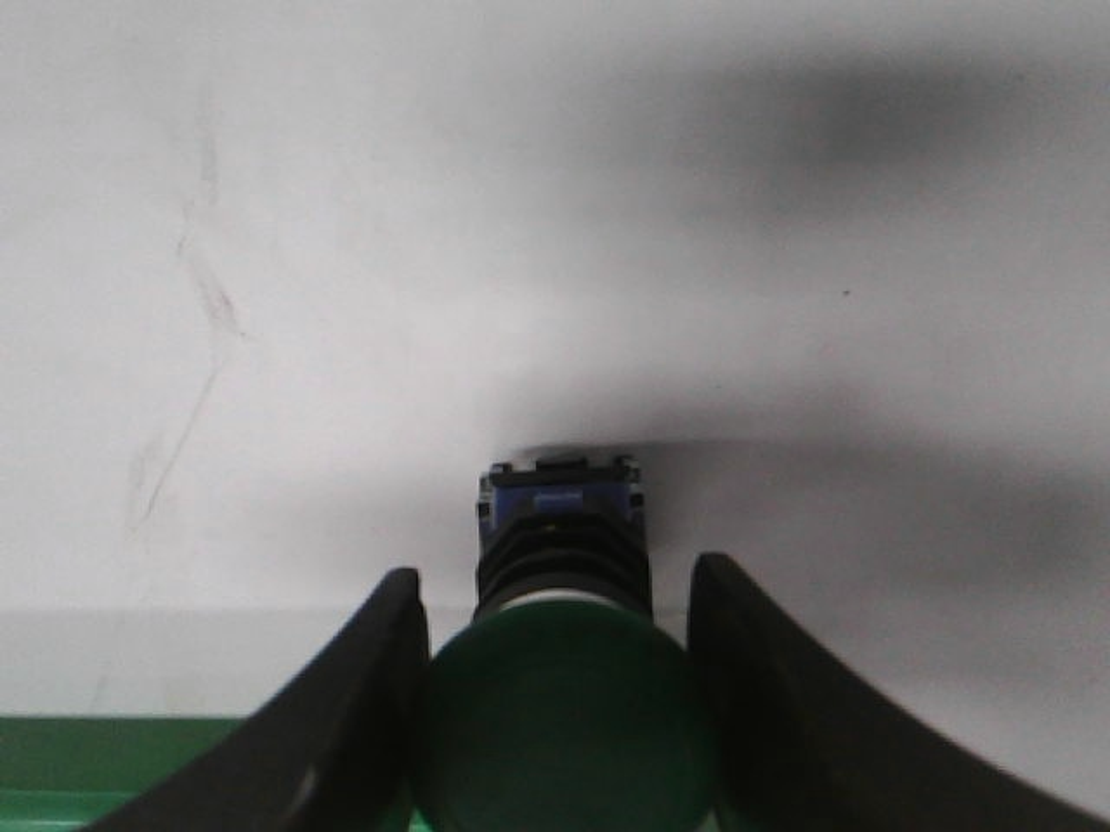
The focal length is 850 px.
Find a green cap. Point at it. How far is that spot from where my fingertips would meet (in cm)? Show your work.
Where the fingertips would meet: pixel (571, 630), depth ≈ 11.7 cm
Green cap: pixel (564, 718), depth ≈ 9.7 cm
Forward = object depth - fingertip depth = 9.7 - 11.7 = -2.0 cm
Right of the fingertips ≈ -0.1 cm
Down from the fingertips ≈ 0.5 cm
Distance = sqrt(forward^2 + right^2 + down^2) = sqrt((-2.0)^2 + (-0.1)^2 + 0.5^2) = 2.1 cm
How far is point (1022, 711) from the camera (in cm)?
18.2
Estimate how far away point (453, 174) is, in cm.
16.5
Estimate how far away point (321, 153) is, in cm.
16.5
